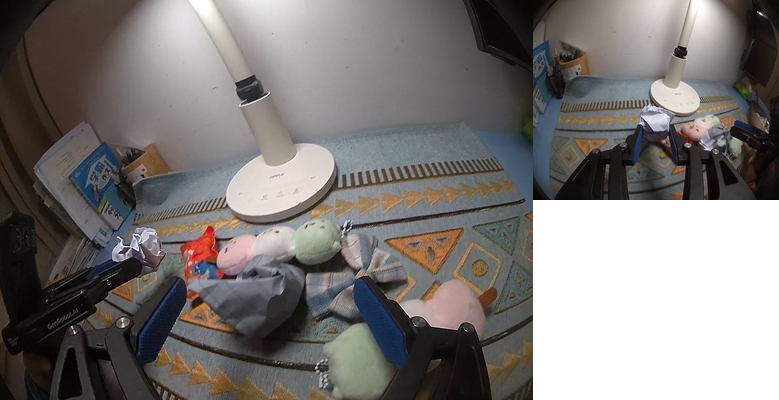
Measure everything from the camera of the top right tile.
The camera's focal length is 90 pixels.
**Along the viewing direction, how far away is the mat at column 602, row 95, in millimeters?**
237

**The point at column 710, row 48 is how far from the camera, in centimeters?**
27.7

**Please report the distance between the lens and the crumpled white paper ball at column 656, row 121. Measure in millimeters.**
109

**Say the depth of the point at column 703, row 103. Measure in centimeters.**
28.2

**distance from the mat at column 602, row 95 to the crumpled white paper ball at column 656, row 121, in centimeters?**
20.2

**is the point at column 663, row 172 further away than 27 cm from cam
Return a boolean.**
false

